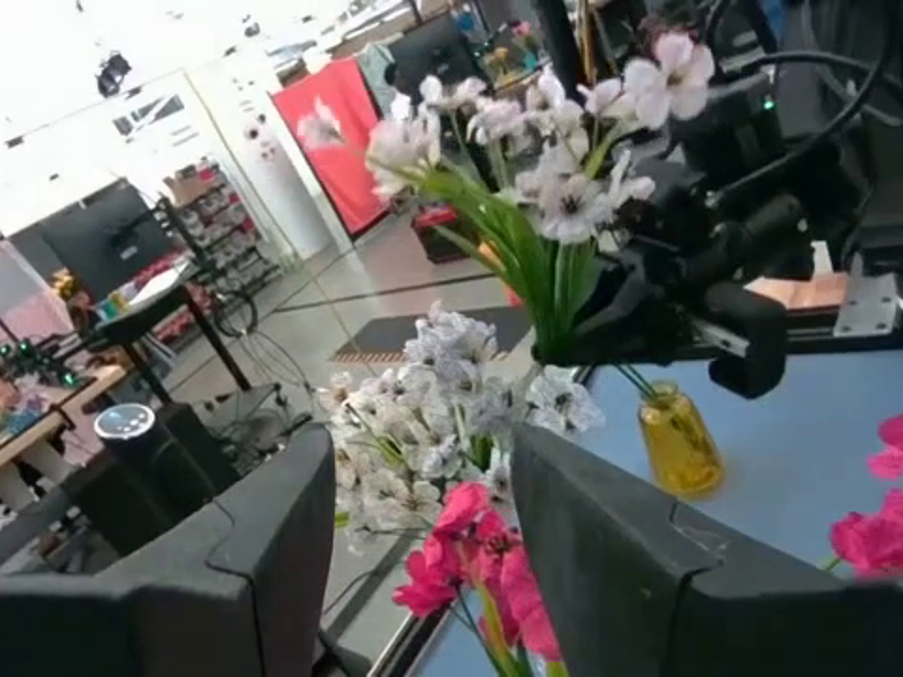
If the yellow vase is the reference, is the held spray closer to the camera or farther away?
closer
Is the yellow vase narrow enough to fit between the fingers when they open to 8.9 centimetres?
Yes.
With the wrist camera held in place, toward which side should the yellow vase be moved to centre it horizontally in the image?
left
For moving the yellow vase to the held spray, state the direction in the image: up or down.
up
